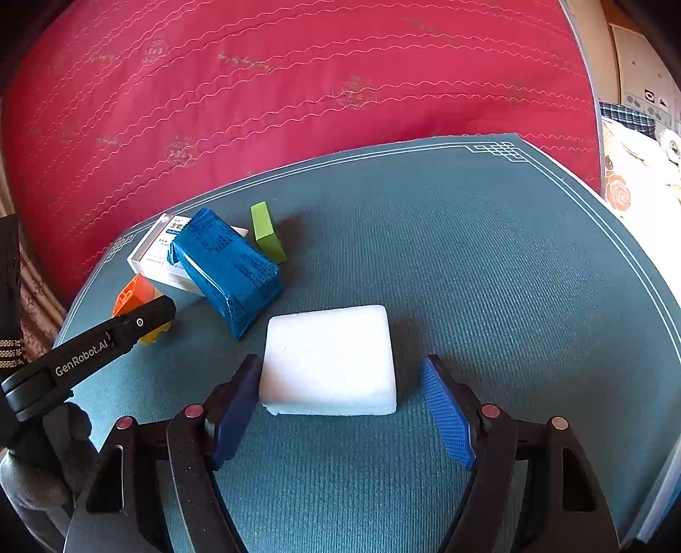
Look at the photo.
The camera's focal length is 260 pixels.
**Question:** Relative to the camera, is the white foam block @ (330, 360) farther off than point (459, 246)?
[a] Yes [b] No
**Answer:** [b]

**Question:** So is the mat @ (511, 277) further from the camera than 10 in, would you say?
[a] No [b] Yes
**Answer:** [a]

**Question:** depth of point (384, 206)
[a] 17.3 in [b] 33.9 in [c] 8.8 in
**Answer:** [c]

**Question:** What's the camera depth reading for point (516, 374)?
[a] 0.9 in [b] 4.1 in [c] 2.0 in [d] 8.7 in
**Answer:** [b]

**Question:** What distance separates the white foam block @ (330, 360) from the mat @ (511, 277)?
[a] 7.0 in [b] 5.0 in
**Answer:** [b]

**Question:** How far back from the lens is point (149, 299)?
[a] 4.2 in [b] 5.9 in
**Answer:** [b]

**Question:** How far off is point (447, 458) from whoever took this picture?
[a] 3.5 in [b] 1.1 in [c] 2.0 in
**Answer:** [a]

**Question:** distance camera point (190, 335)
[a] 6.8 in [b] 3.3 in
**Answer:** [a]

